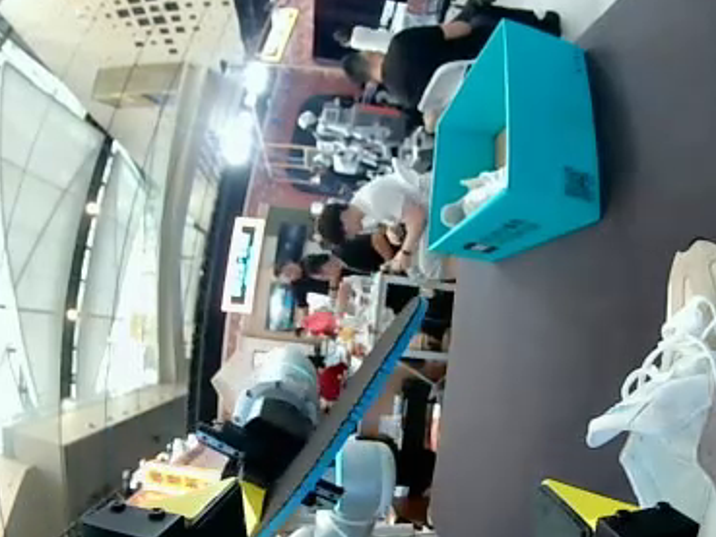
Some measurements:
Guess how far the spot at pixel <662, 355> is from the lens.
Its depth is about 23.4 cm.
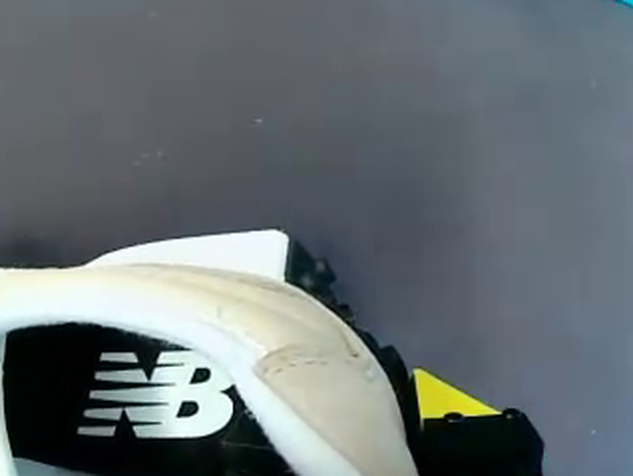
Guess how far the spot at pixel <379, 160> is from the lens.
Its depth is about 22.8 cm.
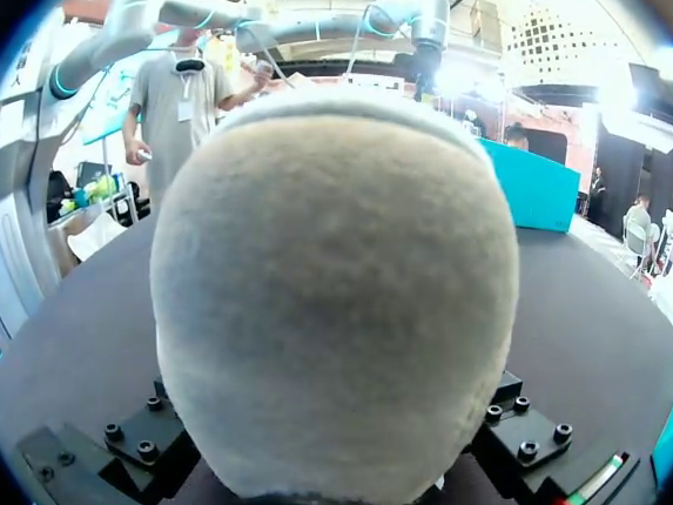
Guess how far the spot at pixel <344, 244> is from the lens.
Its depth is about 3.7 cm.
